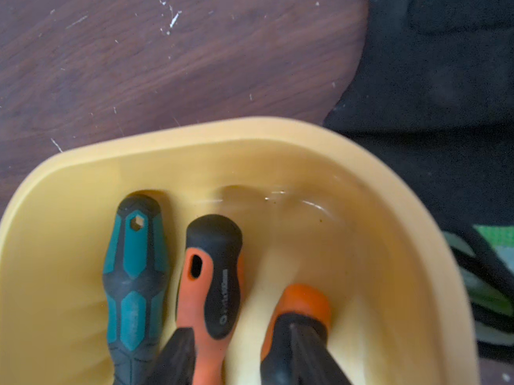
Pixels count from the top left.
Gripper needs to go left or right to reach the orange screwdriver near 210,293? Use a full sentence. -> The lateral correction needed for the orange screwdriver near 210,293 is to the left.
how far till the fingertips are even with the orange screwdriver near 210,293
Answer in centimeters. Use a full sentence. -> The approach-axis offset between the TCP and the orange screwdriver near 210,293 is 2.1 centimeters.
